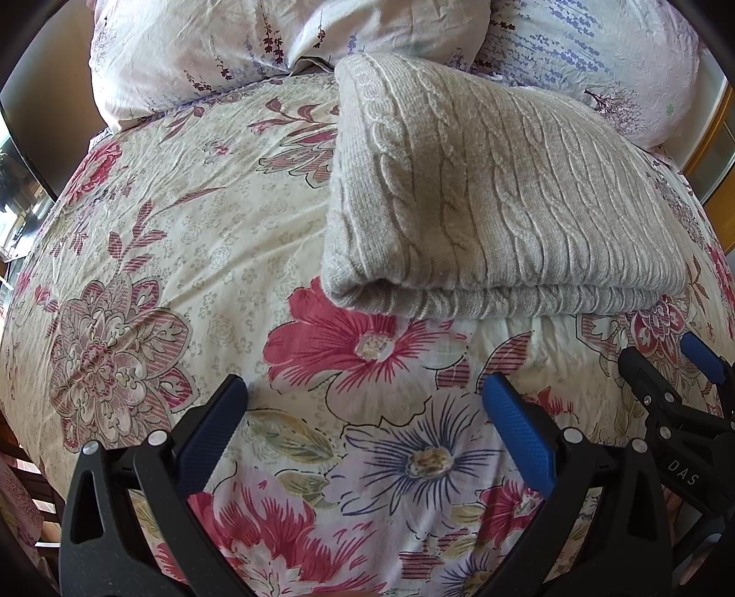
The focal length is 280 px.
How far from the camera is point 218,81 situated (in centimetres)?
21.2

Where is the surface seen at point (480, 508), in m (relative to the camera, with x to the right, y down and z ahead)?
(0.045, 0.082, 0.082)

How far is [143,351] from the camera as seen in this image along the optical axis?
0.355ft

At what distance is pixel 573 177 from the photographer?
10.8 cm

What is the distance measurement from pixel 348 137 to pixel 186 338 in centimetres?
11.6

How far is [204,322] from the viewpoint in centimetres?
11.6

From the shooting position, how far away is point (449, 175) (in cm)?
10.2

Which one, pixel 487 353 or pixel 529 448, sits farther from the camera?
pixel 487 353

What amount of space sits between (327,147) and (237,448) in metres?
0.18

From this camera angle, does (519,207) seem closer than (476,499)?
No

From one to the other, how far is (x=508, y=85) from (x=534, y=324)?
30.0cm

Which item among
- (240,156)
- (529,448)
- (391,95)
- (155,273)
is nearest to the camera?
(529,448)

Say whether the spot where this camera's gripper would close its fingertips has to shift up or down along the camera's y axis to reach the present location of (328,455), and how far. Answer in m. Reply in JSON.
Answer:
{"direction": "down", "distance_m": 0.024}

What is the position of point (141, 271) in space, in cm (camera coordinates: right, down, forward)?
(-13.5, -1.7, 12.9)

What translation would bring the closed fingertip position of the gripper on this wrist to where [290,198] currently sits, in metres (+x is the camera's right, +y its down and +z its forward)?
(-0.042, -0.091, 0.015)

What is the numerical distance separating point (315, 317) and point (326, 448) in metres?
0.05

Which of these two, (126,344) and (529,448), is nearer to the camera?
(529,448)

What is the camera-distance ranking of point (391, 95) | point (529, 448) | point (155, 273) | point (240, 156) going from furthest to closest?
point (240, 156), point (155, 273), point (391, 95), point (529, 448)

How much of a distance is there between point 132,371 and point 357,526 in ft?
0.42

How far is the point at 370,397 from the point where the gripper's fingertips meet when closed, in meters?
0.03

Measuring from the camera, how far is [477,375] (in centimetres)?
10.7

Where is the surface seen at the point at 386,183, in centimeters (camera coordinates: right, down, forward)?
(0.7, -4.1, 9.3)

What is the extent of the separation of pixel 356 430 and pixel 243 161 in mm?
183

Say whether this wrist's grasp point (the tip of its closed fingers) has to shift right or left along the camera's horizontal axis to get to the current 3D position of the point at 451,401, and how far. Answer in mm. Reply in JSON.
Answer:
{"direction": "right", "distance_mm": 34}

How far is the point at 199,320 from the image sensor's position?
0.382 feet

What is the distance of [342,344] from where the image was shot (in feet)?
0.37

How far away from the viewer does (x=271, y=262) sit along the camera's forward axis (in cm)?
12.8
